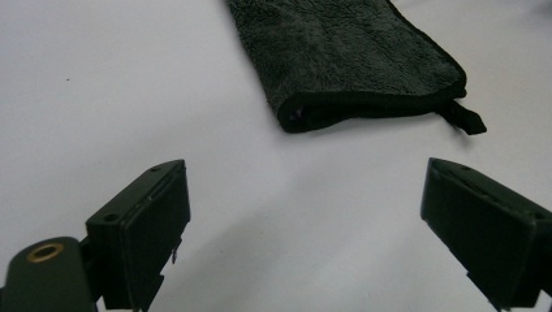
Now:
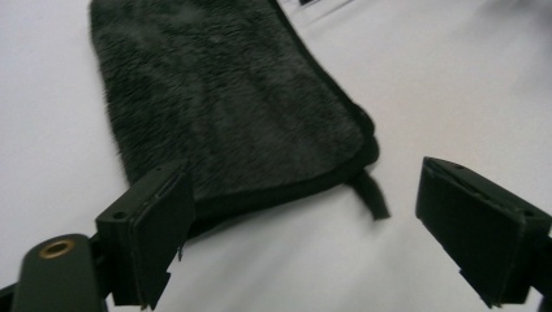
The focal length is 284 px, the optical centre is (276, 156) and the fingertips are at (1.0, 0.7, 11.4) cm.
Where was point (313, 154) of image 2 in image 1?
[417, 80]
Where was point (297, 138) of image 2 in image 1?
[403, 68]
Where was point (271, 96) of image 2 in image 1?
[378, 37]
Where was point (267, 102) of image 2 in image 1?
[375, 40]
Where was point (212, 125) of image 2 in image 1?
[335, 49]
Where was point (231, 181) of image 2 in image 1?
[360, 84]
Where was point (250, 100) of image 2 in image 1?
[362, 38]
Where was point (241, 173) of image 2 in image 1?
[365, 82]
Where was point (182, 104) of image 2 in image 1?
[307, 32]
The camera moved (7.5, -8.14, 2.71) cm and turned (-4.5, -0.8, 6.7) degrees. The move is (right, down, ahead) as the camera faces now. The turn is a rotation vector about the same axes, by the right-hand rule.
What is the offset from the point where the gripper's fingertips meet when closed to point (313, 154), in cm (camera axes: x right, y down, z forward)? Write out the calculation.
Same point in image 1: (417, 80)
Lens distortion: small
Without the rotation = (417, 80) rotated by (4.5, 0.8, -6.7) degrees = (414, 38)
Shift in y = 38 − 154 = -116 px
Pixels from centre = 38 − 156 = -118 px
Depth = (focal length × move down − pixels from centre × move ahead) ÷ shift = (284 × (-8.14) − (-118) × 2.71) ÷ (-116) = (-2311.76 − (-319.78)) ÷ (-116) = -1991.98 ÷ (-116) = 17.2 cm
Right of the camera = (x − centre x) × depth ÷ focal length = (313 − 276) × 17.2 ÷ 284 = 2.2 cm
Down from the camera = (y − centre y) × depth ÷ focal length = (154 − 156) × 17.2 ÷ 284 = -0.1 cm
From the fingertips = (right, down, depth) − fingertips = (2.2, -0.1, 17.2) − (1.0, 0.7, 11.4) = (1.2, -0.8, 5.8) cm
Between the fingers? no
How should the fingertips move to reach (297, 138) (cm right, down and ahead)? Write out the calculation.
Same point in image 1: (403, 68)
Lens distortion: small
Without the rotation = (403, 68) rotated by (4.5, 0.8, -6.7) degrees = (399, 27)
Shift in y = 27 − 138 = -111 px
Pixels from centre = 27 − 156 = -129 px
Depth = (focal length × move down − pixels from centre × move ahead) ÷ shift = (284 × (-8.14) − (-129) × 2.71) ÷ (-111) = (-2311.76 − (-349.59)) ÷ (-111) = -1962.17 ÷ (-111) = 17.7 cm
Right of the camera = (x − centre x) × depth ÷ focal length = (297 − 276) × 17.7 ÷ 284 = 1.3 cm
Down from the camera = (y − centre y) × depth ÷ focal length = (138 − 156) × 17.7 ÷ 284 = -1.1 cm
From the fingertips = (right, down, depth) − fingertips = (1.3, -1.1, 17.7) − (1.0, 0.7, 11.4) = (0.3, -1.8, 6.3) cm
Between the fingers? no
